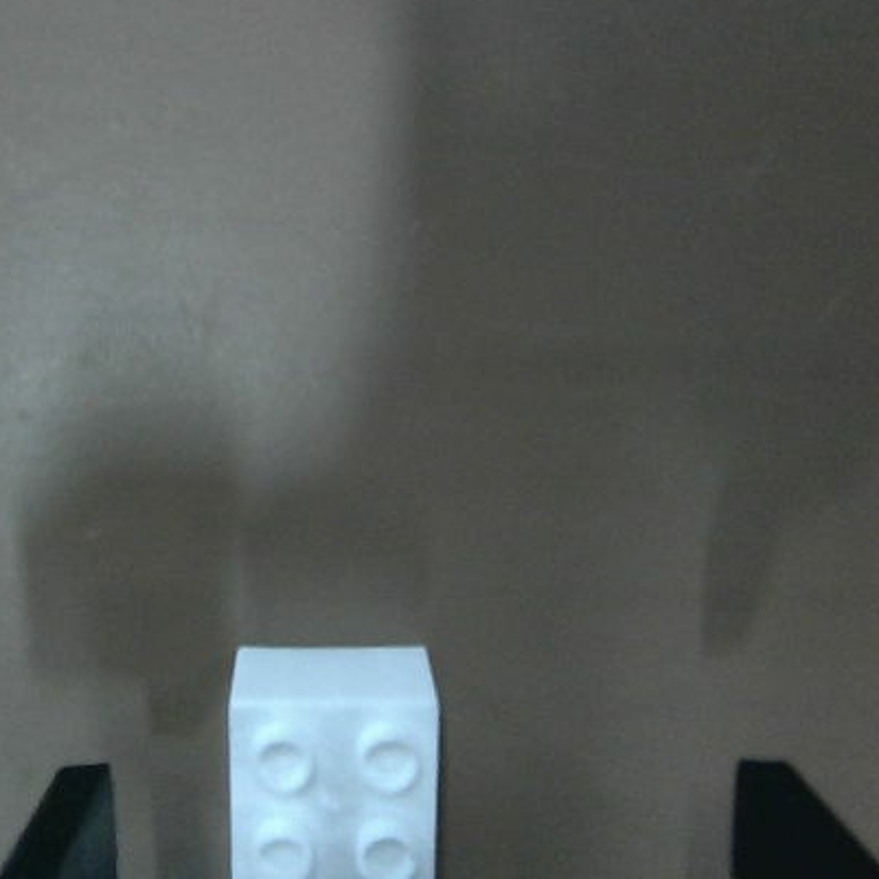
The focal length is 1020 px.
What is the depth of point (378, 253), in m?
0.168
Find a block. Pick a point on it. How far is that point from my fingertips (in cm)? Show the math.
Where the fingertips would meet: at (428, 774), depth ≈ 16.0 cm
Block: at (334, 796), depth ≈ 16.3 cm
Forward = object depth - fingertip depth = 16.3 - 16.0 = 0.3 cm
Right of the fingertips ≈ -1.5 cm
Down from the fingertips ≈ 0.4 cm
Total distance = sqrt(forward^2 + right^2 + down^2) = sqrt(0.3^2 + (-1.5)^2 + 0.4^2) = 1.6 cm
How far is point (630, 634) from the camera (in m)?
0.182
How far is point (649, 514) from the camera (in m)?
0.177
